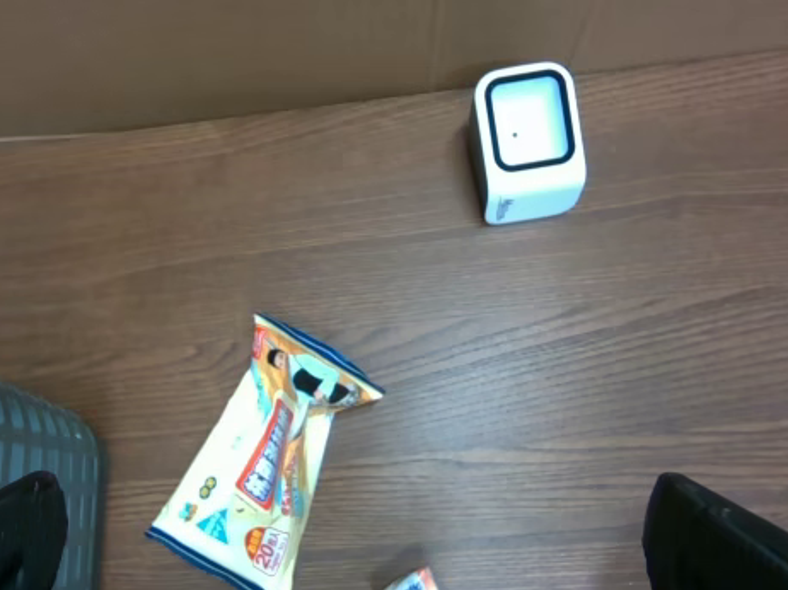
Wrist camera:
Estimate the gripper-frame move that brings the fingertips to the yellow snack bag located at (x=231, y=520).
left: 0.095 metres, down: 0.290 metres and forward: 0.265 metres
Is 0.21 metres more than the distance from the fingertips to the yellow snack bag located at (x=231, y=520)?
no
